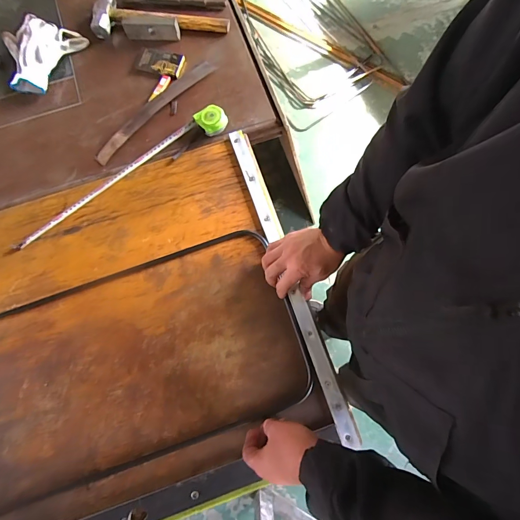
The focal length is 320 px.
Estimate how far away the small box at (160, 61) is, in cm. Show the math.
Edges: (138, 59), (184, 68)
True span ~ 10.5 cm
Span in the image = sqrt((184 - 138)**2 + (68 - 59)**2) = 47 px
Depth = focal length * true span / span in the image = 320 * 10.5 / 47 = 71.5 cm
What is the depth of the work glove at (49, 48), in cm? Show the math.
Edges: (3, 41), (89, 41)
True span ~ 19.6 cm
Span in the image = 89 - 3 = 86 px
Depth = focal length * true span / span in the image = 320 * 19.6 / 86 = 72.9 cm
